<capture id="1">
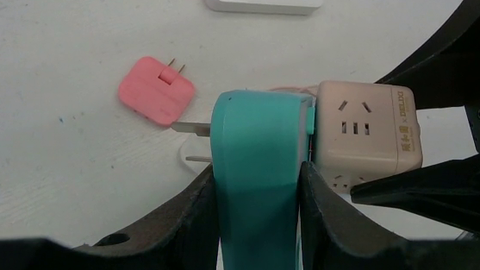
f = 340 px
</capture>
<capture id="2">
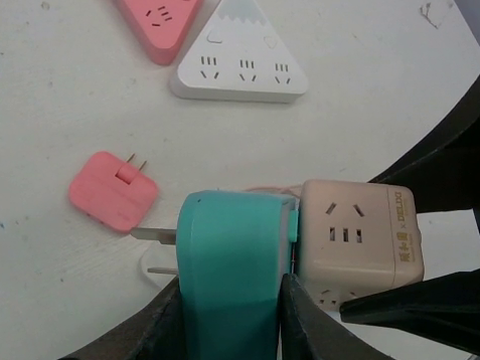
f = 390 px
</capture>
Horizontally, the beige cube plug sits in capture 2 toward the right.
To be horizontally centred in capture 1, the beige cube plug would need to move left.
